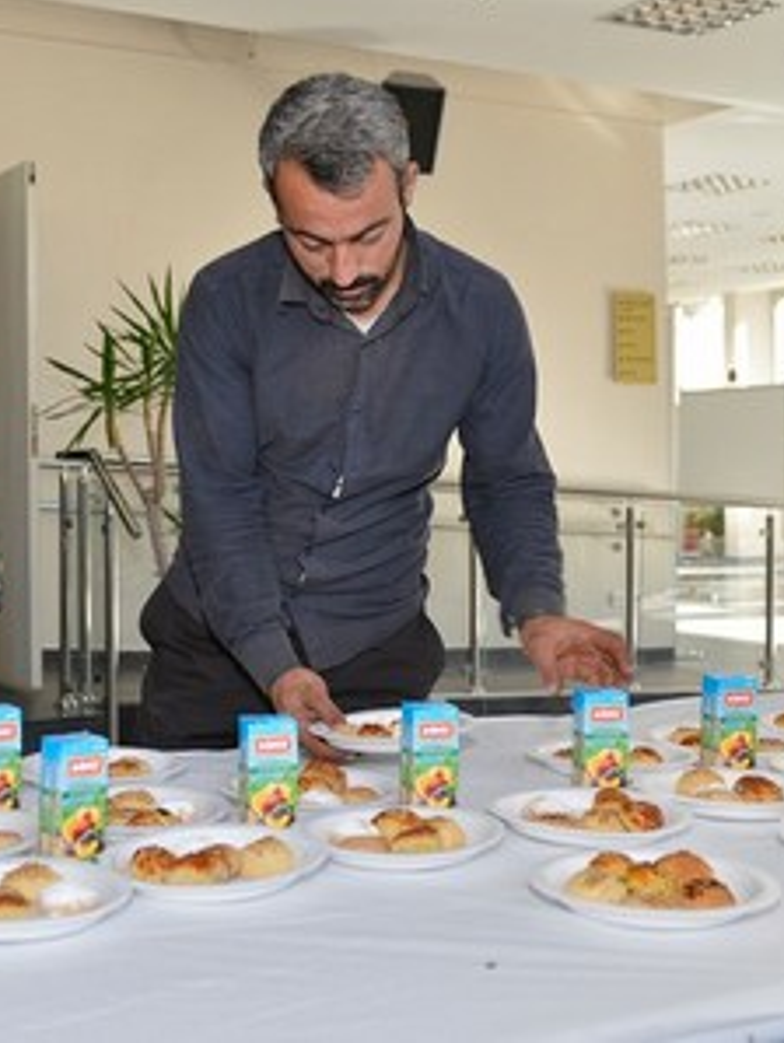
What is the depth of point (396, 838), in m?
1.498
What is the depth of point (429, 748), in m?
1.635
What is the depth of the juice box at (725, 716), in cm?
187.4
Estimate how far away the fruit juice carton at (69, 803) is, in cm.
144.2
